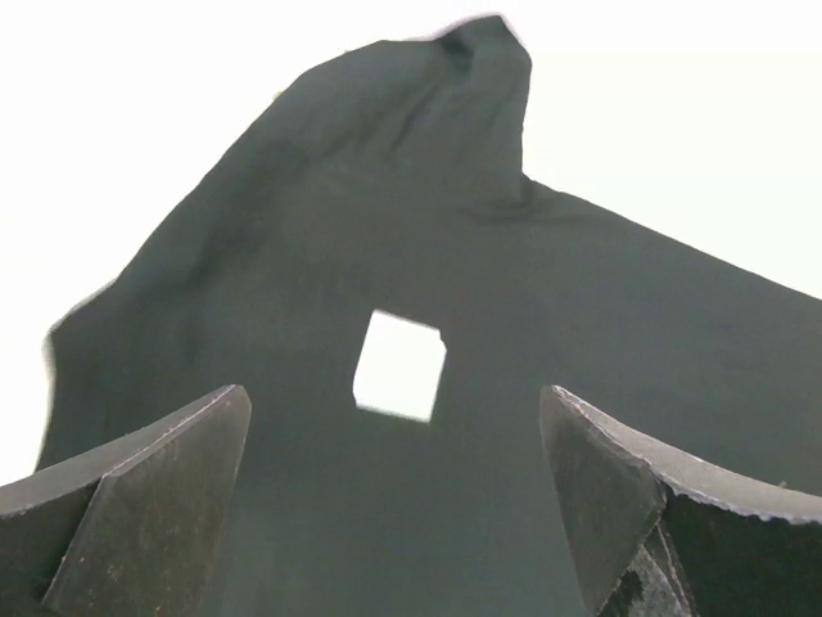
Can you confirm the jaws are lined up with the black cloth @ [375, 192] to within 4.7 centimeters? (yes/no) no
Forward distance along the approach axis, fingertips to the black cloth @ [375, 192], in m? The forward distance from the fingertips along the gripper's axis to the black cloth @ [375, 192] is 0.193 meters.
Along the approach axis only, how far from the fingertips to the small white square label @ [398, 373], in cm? To be level with the small white square label @ [398, 373], the gripper must still advance 10.5 centimeters.
